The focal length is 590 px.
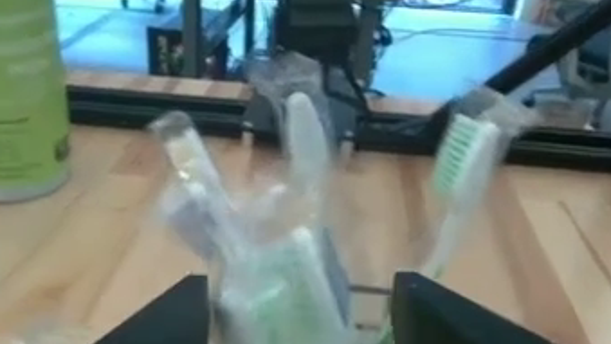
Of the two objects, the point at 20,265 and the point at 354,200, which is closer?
the point at 20,265

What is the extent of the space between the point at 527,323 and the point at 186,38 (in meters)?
1.77

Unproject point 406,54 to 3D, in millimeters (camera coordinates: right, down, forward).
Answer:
(598, -706, 3627)

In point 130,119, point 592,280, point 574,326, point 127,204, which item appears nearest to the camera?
point 574,326

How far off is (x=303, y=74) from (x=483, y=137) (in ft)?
1.08

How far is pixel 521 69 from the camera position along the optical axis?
613mm

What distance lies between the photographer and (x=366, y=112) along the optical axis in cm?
65.3

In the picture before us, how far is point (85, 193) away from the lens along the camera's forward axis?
1.720 feet

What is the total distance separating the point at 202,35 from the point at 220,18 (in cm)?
49.7

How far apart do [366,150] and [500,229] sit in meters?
0.18

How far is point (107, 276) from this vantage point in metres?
0.42

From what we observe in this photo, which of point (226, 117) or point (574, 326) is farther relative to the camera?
point (226, 117)

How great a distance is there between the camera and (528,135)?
0.68m

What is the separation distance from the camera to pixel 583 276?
0.47 m

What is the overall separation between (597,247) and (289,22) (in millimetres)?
340

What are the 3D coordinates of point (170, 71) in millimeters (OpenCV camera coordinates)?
(-588, -434, 2495)

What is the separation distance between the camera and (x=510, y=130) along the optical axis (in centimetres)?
19.8

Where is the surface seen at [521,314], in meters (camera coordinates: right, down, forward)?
(0.152, 0.101, 0.424)

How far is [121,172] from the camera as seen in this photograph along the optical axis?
0.57 meters

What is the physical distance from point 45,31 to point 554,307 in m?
0.45

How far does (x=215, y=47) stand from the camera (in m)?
2.46

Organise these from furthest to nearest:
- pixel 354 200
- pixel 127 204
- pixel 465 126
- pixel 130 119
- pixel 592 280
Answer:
pixel 130 119
pixel 354 200
pixel 127 204
pixel 592 280
pixel 465 126

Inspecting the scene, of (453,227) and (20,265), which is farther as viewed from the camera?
(20,265)
